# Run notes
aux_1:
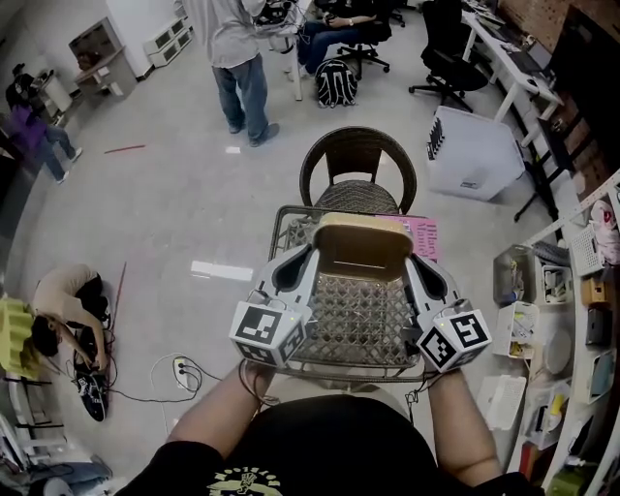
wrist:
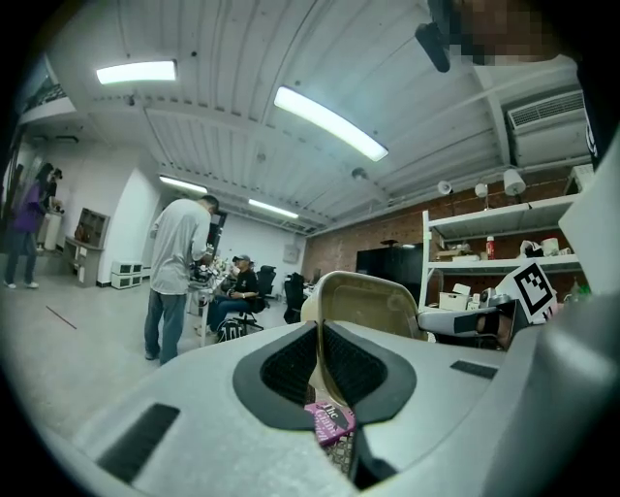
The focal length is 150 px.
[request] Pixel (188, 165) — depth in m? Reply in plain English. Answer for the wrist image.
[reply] Around 2.36 m.
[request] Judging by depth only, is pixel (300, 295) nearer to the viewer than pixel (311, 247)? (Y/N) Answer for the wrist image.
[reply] Y
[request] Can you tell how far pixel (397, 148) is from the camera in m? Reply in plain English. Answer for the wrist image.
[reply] Maybe 1.54 m.
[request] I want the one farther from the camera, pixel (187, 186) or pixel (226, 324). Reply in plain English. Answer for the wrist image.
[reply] Probably pixel (187, 186).
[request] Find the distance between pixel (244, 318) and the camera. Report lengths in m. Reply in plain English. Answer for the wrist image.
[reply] Roughly 2.19 m.
